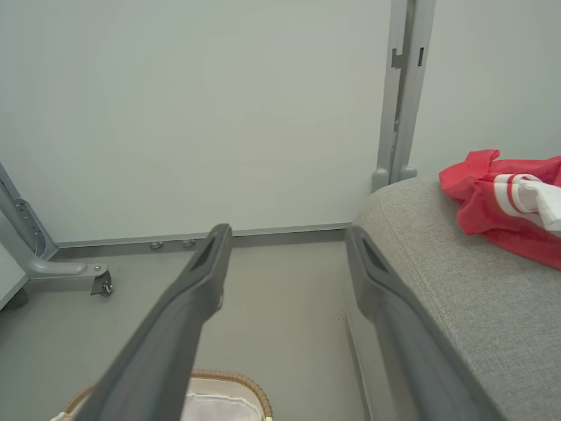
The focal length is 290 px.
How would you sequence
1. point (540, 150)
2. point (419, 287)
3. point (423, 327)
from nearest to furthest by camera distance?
point (423, 327), point (419, 287), point (540, 150)

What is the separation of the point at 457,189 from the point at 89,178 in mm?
817

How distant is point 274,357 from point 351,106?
0.57 m

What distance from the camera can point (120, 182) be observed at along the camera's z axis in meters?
0.74

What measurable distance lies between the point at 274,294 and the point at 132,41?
0.65m

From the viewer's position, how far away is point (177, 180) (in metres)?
0.74

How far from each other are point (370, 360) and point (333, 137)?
48.6 centimetres

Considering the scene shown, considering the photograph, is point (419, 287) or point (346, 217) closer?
point (419, 287)

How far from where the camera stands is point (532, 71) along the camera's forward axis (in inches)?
23.78

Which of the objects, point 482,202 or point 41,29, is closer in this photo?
point 482,202

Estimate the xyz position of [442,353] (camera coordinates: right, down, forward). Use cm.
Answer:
(3.5, 3.1, 6.1)

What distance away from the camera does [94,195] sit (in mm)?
763

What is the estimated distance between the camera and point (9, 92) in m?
0.62

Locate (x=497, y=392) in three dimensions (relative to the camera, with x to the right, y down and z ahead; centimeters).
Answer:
(15.6, 13.2, 20.1)

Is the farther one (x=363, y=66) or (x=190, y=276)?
(x=363, y=66)

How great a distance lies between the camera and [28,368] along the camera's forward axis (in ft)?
1.98

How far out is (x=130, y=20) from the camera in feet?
1.81

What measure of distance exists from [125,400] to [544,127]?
3.073 feet

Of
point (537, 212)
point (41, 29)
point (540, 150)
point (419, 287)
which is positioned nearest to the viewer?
point (537, 212)

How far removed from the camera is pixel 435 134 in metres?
0.68

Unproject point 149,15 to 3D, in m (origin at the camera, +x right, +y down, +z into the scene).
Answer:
(-0.259, -0.385, 0.549)

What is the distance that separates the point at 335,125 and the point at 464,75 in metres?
0.29

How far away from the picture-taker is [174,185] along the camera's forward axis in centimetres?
75.2
